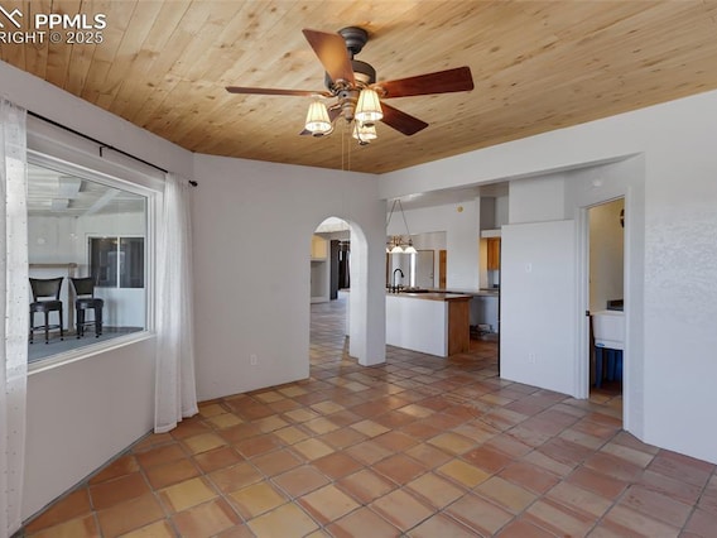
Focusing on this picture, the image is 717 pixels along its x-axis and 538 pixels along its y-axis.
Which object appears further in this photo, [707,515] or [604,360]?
[604,360]

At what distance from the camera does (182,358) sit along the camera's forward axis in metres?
3.69

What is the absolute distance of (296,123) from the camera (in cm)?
331

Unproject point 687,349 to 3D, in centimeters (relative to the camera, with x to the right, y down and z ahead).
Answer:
(258, 63, 306)

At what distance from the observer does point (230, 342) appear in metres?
4.36

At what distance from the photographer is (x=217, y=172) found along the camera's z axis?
427 centimetres

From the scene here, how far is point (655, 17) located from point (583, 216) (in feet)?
8.89

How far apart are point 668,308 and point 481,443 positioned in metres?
1.87

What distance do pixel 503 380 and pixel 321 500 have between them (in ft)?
10.8

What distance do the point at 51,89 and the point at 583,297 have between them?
5086 mm

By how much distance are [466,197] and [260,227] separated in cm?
466

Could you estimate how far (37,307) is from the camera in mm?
2497

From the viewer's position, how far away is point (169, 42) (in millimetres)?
2045

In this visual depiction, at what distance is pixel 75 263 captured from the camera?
284 cm

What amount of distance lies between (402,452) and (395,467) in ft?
0.78

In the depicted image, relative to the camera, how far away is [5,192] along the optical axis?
78.9 inches

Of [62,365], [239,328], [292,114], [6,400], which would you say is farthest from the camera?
[239,328]

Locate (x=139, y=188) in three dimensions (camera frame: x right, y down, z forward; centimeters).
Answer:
(-197, -72, 342)

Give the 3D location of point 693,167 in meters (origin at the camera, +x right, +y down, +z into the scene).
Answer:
(2.59, -0.78, 3.01)

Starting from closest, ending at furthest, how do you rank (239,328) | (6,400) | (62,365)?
(6,400) → (62,365) → (239,328)

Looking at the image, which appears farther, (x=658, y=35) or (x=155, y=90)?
(x=155, y=90)

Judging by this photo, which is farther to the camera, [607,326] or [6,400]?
[607,326]

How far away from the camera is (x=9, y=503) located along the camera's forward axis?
2.05 meters
